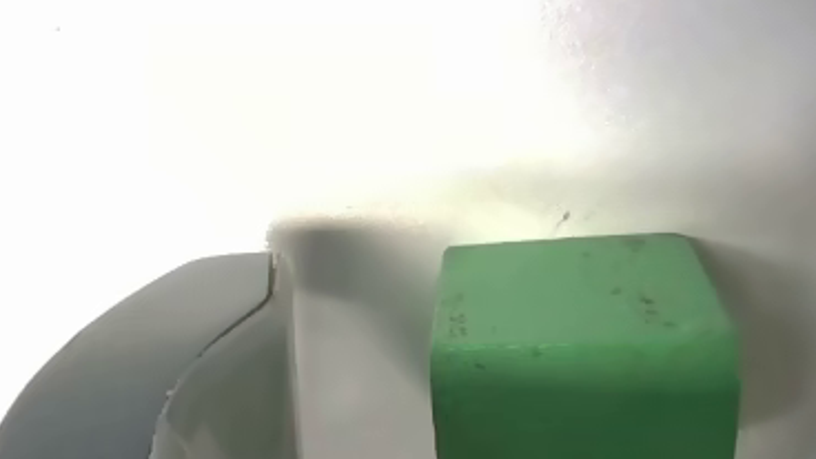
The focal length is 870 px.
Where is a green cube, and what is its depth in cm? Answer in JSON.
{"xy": [584, 366], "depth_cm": 10.9}
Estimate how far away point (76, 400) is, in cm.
9.2
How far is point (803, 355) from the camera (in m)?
0.15
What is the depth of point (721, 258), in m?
0.14
